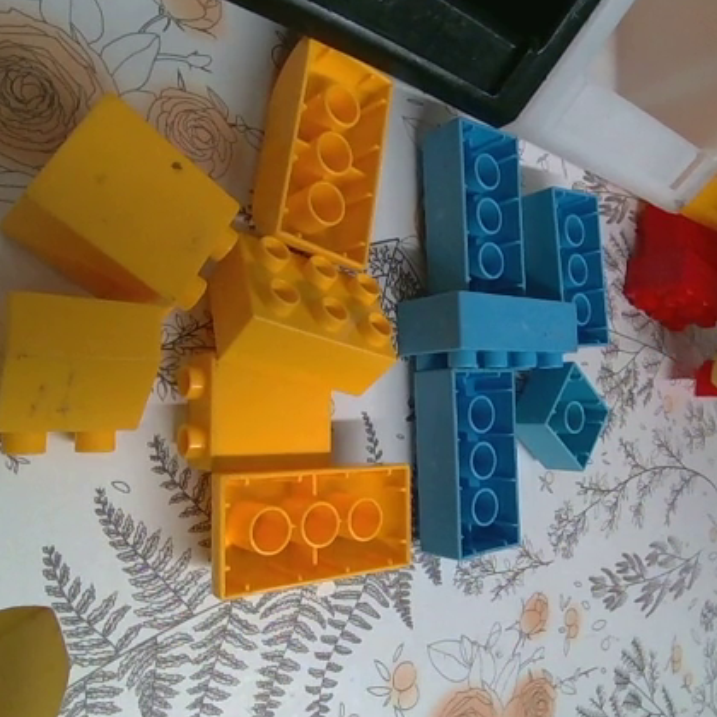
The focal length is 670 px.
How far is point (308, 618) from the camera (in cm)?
20.9
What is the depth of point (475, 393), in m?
0.24
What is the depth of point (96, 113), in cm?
14.3
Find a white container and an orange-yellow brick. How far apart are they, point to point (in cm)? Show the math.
White container: at (676, 70), depth ≈ 30.9 cm
Orange-yellow brick: at (120, 212), depth ≈ 14.6 cm
Offset across the image ≈ 22.5 cm
Depth offset = 30.9 - 14.6 = 16.3 cm
Total distance = √(offset across the image² + depth offset²) = √(22.5² + 16.3²) = 27.8 cm
